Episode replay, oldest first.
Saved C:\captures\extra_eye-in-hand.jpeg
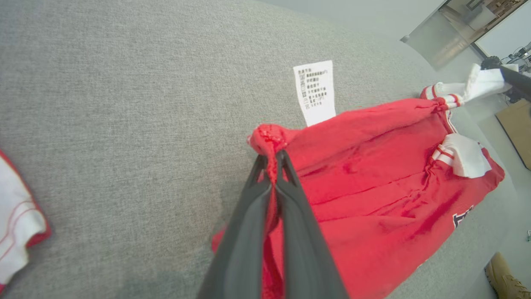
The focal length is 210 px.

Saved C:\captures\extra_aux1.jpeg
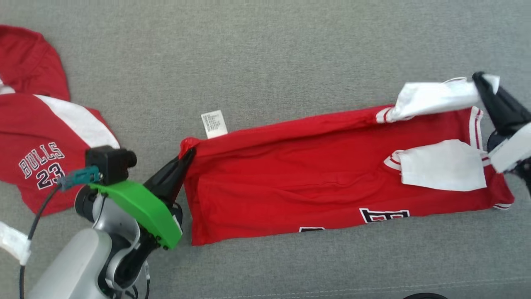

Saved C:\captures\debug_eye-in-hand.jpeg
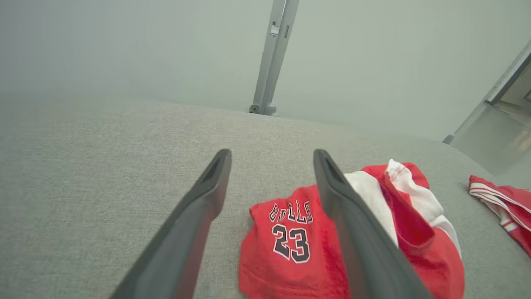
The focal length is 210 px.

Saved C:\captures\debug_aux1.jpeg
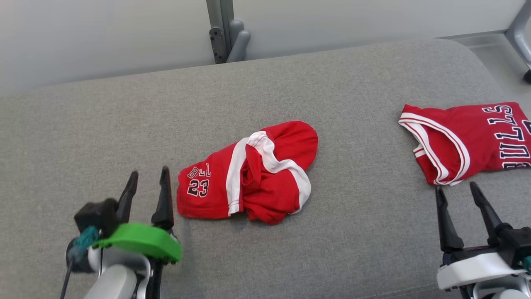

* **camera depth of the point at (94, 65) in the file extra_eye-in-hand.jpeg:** 6.0 inches
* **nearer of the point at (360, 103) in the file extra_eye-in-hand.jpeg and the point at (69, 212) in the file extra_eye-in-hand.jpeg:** The point at (69, 212) in the file extra_eye-in-hand.jpeg
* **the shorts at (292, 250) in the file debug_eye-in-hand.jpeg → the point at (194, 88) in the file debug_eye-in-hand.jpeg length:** 24.7 inches
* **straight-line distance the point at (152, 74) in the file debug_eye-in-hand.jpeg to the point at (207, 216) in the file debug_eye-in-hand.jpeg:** 27.1 inches
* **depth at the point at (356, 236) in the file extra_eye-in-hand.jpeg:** 6.8 inches
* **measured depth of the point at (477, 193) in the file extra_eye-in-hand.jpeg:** 10.7 inches
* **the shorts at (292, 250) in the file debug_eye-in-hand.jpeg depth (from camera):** 6.8 inches
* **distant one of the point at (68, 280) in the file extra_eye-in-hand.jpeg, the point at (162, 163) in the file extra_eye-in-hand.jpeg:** The point at (162, 163) in the file extra_eye-in-hand.jpeg
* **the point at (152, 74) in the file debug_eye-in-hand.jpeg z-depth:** 24.7 inches
